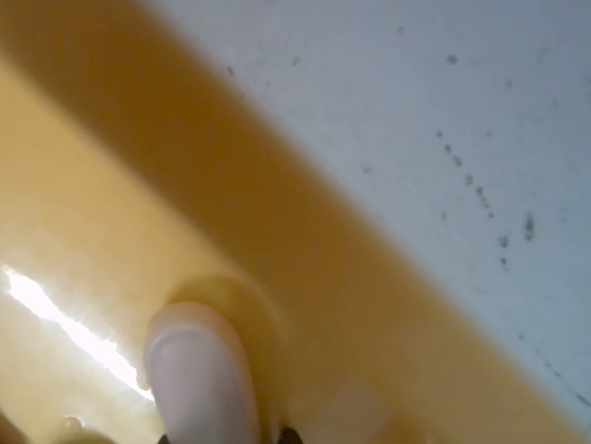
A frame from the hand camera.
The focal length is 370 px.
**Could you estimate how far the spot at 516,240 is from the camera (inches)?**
3.7 in

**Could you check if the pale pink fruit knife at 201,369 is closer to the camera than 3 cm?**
No

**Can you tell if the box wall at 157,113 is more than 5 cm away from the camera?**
Yes

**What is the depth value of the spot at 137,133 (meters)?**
0.076 m

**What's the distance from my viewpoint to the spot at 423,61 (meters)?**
0.083 m

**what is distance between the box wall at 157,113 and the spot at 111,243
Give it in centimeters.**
2.9 cm

